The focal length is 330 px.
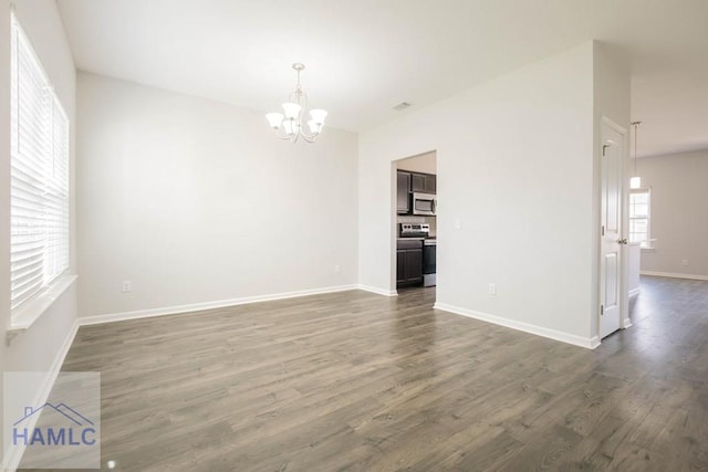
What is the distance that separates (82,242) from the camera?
11.7ft

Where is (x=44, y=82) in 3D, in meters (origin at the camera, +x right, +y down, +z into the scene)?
(-2.04, -1.01, 2.21)

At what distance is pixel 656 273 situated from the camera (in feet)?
24.4

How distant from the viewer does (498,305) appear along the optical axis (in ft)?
12.1

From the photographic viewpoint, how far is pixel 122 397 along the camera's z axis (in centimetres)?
207

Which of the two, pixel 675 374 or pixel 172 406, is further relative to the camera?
pixel 675 374

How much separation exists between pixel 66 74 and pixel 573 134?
15.1 feet

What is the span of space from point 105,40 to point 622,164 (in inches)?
201

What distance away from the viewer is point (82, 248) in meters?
3.58

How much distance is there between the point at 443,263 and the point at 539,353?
1.67 m

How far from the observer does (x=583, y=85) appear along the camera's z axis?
2.96 metres

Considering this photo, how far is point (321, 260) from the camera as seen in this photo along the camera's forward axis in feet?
17.7

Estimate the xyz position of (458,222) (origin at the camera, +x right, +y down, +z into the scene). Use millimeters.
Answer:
(1290, -164, 4129)

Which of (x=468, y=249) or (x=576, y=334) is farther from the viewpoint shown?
(x=468, y=249)

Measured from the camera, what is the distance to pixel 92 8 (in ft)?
8.41

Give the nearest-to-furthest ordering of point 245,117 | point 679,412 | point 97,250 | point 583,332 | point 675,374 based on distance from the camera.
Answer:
point 679,412 < point 675,374 < point 583,332 < point 97,250 < point 245,117

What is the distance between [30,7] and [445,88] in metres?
3.59

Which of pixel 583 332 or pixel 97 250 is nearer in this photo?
pixel 583 332

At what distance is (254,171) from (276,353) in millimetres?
2751

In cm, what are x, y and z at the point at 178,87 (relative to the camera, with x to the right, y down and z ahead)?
(-207, -175, 396)

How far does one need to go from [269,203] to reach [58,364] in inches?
115

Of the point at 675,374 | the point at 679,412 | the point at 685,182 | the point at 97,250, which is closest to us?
the point at 679,412

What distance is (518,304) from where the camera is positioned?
138 inches
